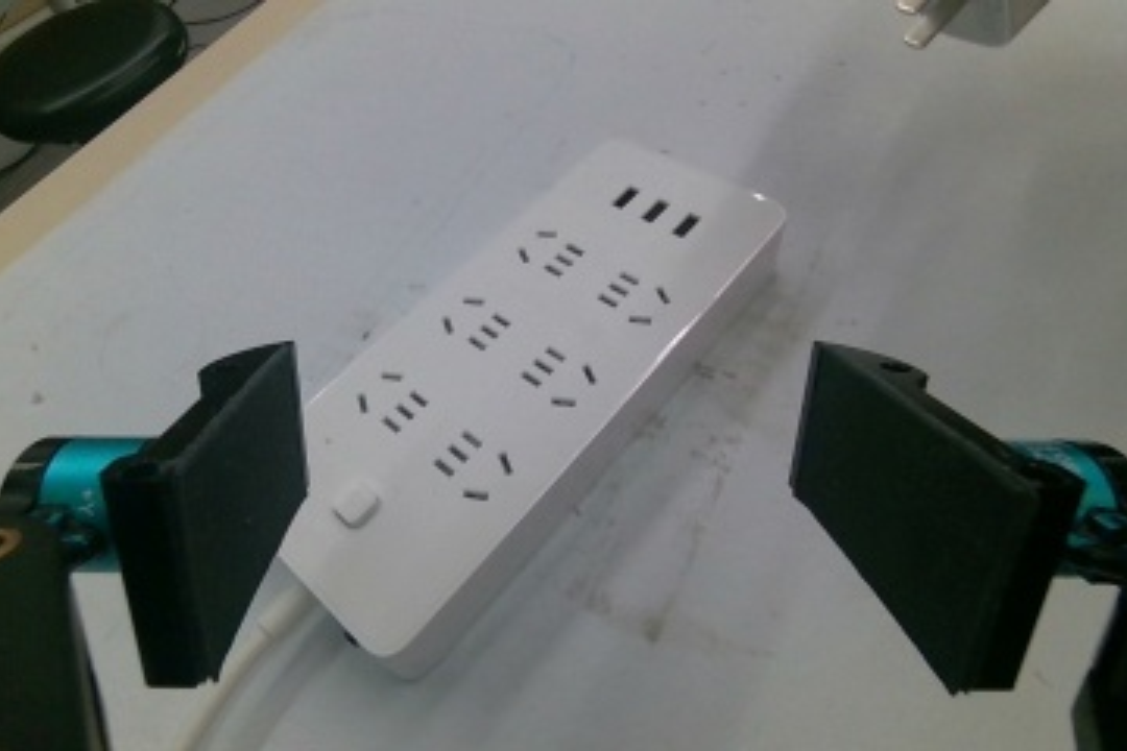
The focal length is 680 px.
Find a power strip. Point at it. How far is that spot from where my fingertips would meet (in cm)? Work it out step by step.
Where the fingertips would meet: at (546, 420), depth ≈ 11.4 cm
Power strip: at (471, 424), depth ≈ 22.2 cm
Ahead = object depth - fingertip depth = 22.2 - 11.4 = 10.8 cm
Right of the fingertips ≈ -1.5 cm
Down from the fingertips ≈ 0.8 cm
Distance = sqrt(ahead^2 + right^2 + down^2) = sqrt(10.8^2 + (-1.5)^2 + 0.8^2) = 10.9 cm
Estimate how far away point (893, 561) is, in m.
0.084
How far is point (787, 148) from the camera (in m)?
0.317
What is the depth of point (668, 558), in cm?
21.8
